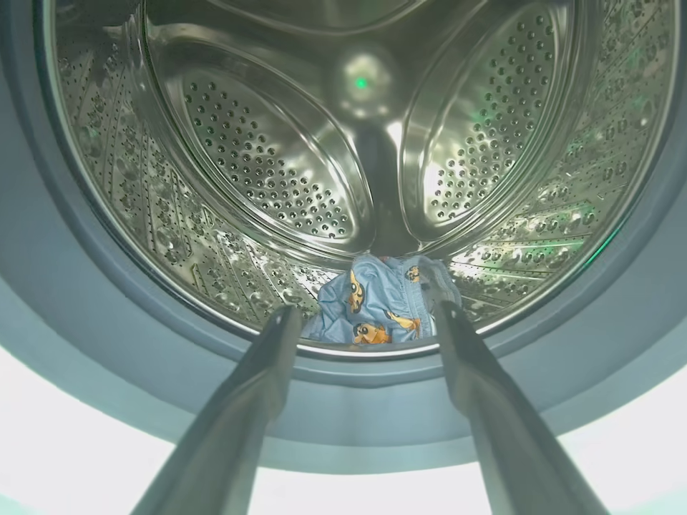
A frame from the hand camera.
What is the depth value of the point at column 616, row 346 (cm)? Roughly 15.2 cm.
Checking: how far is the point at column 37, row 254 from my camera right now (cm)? The depth is 14.4 cm.
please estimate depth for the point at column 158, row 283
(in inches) That's 8.3 in.
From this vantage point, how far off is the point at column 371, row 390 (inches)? I'd say 8.5 in.
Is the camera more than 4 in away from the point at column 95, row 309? Yes
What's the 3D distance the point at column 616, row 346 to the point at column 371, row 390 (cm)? Just about 13.6 cm.
